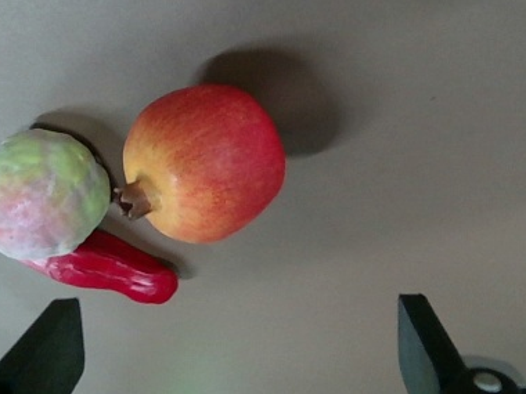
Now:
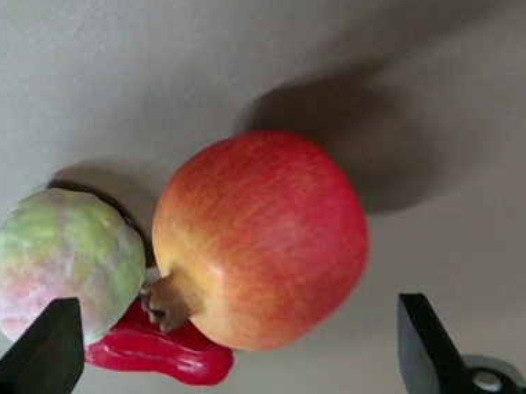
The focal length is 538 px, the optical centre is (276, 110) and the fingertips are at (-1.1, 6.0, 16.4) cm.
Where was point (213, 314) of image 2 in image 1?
[167, 209]
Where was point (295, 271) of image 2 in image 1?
[228, 178]
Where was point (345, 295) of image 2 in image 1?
[265, 202]
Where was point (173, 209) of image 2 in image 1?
[141, 133]
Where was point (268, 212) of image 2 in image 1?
[211, 135]
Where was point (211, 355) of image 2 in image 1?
[159, 278]
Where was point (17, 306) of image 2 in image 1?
[6, 216]
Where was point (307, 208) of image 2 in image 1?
[240, 135]
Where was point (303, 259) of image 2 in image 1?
[234, 170]
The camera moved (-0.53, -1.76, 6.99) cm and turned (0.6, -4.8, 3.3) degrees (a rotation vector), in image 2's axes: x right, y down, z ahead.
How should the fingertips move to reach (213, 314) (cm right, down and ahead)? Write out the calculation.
In image 1: (167, 209)
Lens distortion: small
Corrected for the turn = (167, 209) rotated by (-0.6, 4.8, -3.3) degrees = (219, 218)
Parallax in y = 218 - 314 = -96 px
Pixels from centre = 218 - 110 = 108 px
Depth = (focal length * move down - pixels from centre * move ahead) / parallax = (538 * (-1.76) - 108 * 6.99) / (-96) = (-946.88 - 754.92) / (-96) = -1701.8 / (-96) = 17.7 cm
Right of the camera = (x - centre x) * depth / focal length = (213 - 276) * 17.7 / 538 = -2.1 cm
Down from the camera = (y - centre y) * depth / focal length = (314 - 110) * 17.7 / 538 = 6.7 cm
Offset = (right, down, depth) - fingertips = (-2.1, 6.7, 17.7) - (-1.1, 6.0, 16.4) = (-1.0, 0.7, 1.3) cm
Between the fingers? maybe
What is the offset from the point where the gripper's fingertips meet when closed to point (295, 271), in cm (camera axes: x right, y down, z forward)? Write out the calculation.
In image 1: (228, 178)
Lens distortion: small
Corrected for the turn = (228, 178) rotated by (-0.6, 4.8, -3.3) degrees = (277, 185)
Parallax in y = 185 - 271 = -86 px
Pixels from centre = 185 - 110 = 75 px
Depth = (focal length * move down - pixels from centre * move ahead) / parallax = (538 * (-1.76) - 75 * 6.99) / (-86) = (-946.88 - 524.25) / (-86) = -1471.13 / (-86) = 17.1 cm
Right of the camera = (x - centre x) * depth / focal length = (295 - 276) * 17.1 / 538 = 0.6 cm
Down from the camera = (y - centre y) * depth / focal length = (271 - 110) * 17.1 / 538 = 5.1 cm
Offset = (right, down, depth) - fingertips = (0.6, 5.1, 17.1) - (-1.1, 6.0, 16.4) = (1.7, -0.9, 0.7) cm
Between the fingers? maybe
